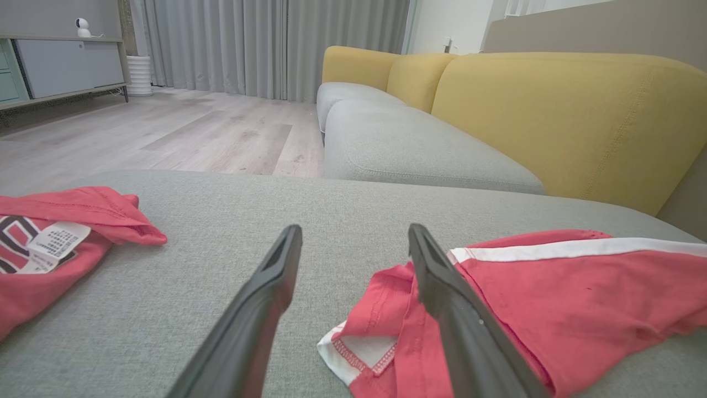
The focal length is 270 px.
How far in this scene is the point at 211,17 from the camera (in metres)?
2.948

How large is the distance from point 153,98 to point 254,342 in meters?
3.329

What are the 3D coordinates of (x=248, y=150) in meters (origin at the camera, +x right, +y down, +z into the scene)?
(-0.627, -0.364, 1.608)

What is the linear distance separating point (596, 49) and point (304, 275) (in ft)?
4.471

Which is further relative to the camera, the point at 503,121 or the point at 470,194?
the point at 503,121

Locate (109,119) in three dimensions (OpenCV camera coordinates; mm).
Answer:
(-1684, -630, 1791)

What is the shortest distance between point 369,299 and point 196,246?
0.535ft

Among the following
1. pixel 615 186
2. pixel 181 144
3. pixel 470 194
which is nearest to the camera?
pixel 470 194

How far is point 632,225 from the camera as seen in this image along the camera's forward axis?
0.422 meters

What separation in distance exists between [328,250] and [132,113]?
253.1cm

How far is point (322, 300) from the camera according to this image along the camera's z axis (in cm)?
20.6

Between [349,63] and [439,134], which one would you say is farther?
[349,63]

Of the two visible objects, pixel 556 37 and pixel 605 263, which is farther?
pixel 556 37

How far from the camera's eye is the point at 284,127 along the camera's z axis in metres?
2.170

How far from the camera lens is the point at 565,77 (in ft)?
2.432

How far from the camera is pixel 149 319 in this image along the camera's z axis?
0.581 ft

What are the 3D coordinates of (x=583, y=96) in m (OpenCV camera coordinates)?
(0.597, -0.298, 0.678)

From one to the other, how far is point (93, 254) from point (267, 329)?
8.99 inches

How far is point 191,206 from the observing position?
30.4cm

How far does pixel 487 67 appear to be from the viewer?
1.111 meters

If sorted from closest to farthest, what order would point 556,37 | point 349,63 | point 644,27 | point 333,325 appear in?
point 333,325 → point 644,27 → point 556,37 → point 349,63

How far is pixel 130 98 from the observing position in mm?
2434

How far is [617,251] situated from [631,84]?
2.028 ft
